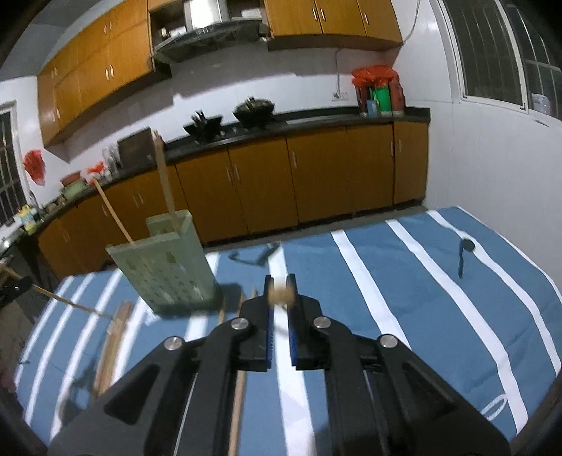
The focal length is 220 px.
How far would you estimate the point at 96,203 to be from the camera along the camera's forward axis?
1.314m

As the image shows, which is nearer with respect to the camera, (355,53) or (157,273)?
(157,273)

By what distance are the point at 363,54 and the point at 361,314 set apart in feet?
7.268

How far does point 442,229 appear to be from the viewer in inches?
14.72

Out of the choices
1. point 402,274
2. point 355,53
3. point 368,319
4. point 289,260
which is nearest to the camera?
point 368,319

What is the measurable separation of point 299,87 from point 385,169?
101.2 cm

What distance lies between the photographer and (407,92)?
1352 mm

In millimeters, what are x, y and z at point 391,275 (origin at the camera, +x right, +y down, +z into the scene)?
(180, 75, 308)

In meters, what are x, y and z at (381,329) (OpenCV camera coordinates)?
(0.130, 0.128, 0.230)

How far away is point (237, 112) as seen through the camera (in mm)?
1379

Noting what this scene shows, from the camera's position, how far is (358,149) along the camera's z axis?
4.434 ft

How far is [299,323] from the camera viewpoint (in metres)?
0.076

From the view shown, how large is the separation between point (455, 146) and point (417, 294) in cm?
146.7

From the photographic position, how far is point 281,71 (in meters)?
1.496

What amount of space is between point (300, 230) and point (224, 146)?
32.20 inches

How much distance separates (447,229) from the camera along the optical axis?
1.210 feet

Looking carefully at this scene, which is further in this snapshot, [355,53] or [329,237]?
[355,53]

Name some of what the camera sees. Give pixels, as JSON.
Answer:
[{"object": "dark spoon", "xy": [468, 245]}]
